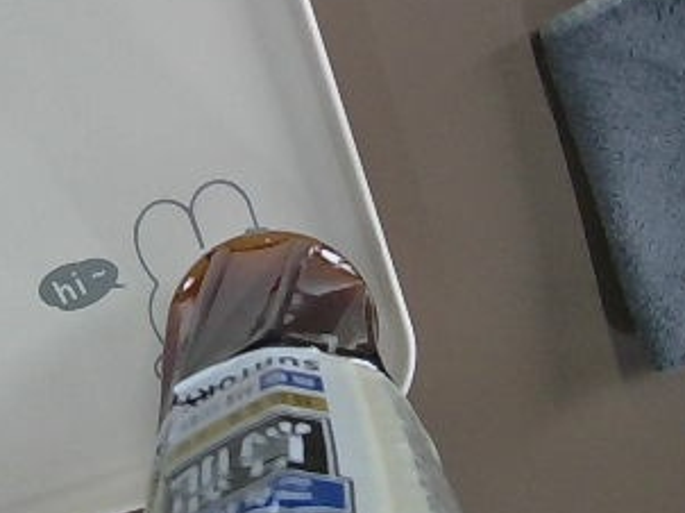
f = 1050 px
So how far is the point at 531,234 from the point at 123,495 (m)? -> approx 0.170m
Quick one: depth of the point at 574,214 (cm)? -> It's roughly 36.1cm from the lens.
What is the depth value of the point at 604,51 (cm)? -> 33.5cm, roughly.
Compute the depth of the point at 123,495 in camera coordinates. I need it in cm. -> Depth: 37.3cm.
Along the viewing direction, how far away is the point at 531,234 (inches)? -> Around 14.2in.
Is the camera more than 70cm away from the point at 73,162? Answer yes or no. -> No
